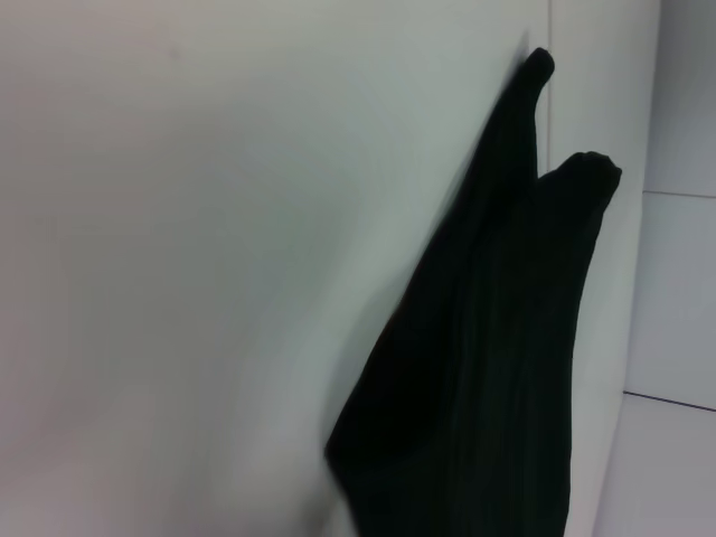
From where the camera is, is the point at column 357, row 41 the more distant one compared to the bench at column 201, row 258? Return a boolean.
true
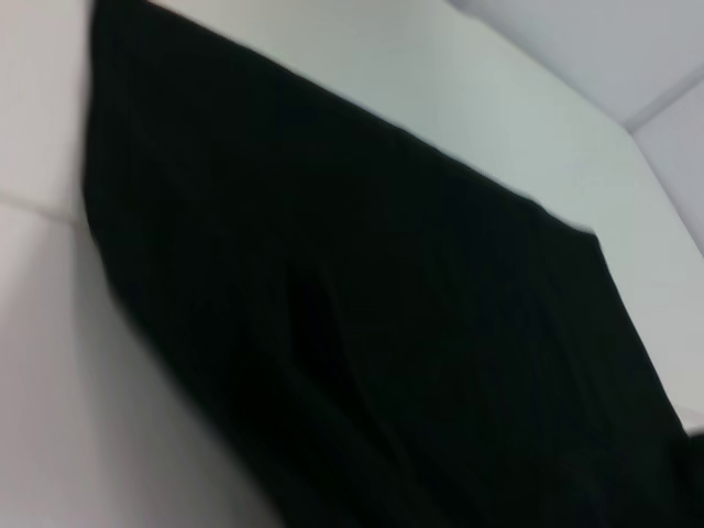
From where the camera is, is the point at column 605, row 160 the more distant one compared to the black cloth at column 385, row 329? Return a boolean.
true
